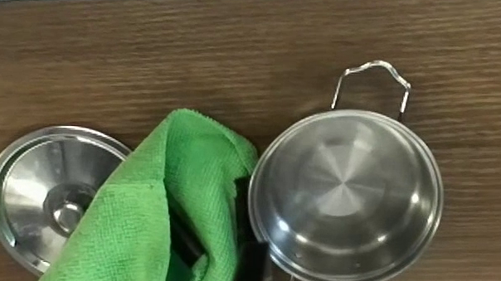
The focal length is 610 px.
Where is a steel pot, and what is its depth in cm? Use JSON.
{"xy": [345, 198], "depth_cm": 33.1}
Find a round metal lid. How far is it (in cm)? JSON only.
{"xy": [46, 196], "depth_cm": 33.5}
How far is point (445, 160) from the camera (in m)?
0.333
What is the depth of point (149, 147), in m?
0.300
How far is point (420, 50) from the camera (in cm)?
31.0
